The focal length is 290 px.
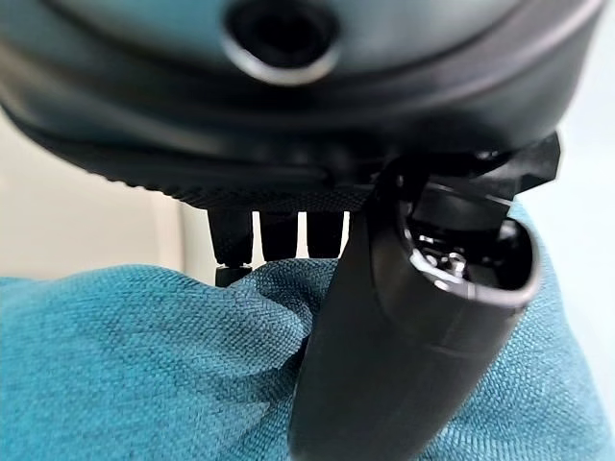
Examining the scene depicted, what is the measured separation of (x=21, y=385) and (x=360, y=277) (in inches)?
4.19

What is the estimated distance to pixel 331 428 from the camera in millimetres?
86

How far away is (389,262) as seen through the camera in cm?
6.8

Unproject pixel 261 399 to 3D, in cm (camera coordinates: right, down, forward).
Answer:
(-1.7, 4.4, 8.2)

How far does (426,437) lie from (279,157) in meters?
0.086

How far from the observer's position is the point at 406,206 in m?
0.070

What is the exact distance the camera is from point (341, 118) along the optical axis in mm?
55

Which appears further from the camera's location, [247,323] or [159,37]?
[247,323]

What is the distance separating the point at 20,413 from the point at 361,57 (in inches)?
5.09

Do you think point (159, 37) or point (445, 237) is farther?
point (445, 237)

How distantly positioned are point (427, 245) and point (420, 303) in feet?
0.048

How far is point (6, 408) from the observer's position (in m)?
0.083

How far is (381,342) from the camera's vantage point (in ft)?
0.242

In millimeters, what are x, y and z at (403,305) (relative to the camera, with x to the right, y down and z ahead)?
(19, 15, 68)

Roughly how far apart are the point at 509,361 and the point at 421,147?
0.072 meters

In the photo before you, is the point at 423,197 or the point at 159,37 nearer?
the point at 159,37

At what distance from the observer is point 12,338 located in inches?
3.60

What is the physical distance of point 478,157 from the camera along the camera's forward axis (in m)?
0.066

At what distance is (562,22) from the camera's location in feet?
0.141

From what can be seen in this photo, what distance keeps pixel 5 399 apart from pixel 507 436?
0.491 feet

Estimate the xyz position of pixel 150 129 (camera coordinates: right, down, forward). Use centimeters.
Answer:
(-3.2, -2.1, 5.4)
